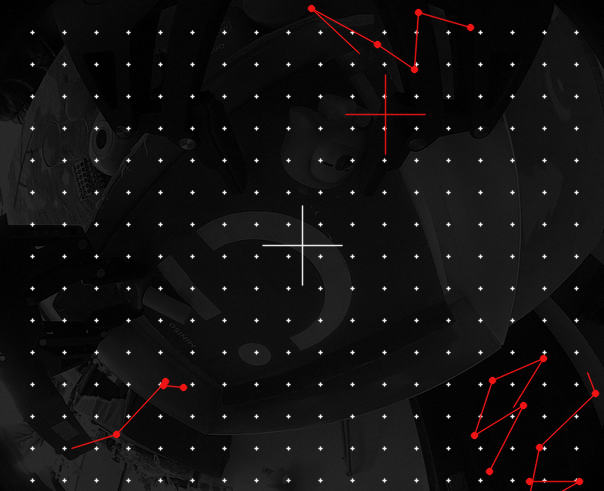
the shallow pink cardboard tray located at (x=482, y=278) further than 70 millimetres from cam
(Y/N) Y.
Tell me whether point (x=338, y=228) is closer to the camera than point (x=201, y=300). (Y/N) Y.
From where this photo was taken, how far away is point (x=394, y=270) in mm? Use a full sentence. The estimated depth of point (x=394, y=270) from the camera is 161 millimetres.
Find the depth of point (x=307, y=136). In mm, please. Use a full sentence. Measured from the camera, point (x=307, y=136) is 88 millimetres away.
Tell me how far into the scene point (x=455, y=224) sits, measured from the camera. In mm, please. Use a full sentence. The picture puts point (x=455, y=224) at a depth of 139 millimetres.
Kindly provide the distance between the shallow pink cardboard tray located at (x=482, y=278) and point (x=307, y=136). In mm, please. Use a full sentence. The segment joining the shallow pink cardboard tray located at (x=482, y=278) and point (x=307, y=136) has a length of 147 millimetres.
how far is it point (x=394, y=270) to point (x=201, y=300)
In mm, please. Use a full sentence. The vector from point (x=394, y=270) to point (x=201, y=300) has a length of 153 millimetres.
